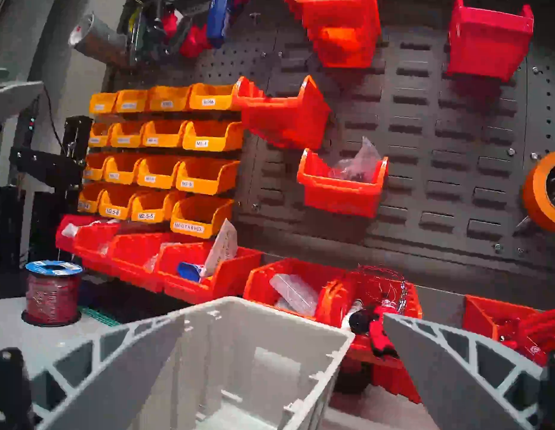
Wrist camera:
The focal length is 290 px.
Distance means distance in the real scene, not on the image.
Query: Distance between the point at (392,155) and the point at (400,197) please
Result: About 7.2 cm.
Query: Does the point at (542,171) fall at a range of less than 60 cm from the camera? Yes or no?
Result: Yes.
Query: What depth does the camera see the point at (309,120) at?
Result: About 43.0 cm.
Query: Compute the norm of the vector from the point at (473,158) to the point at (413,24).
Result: About 26.1 cm.
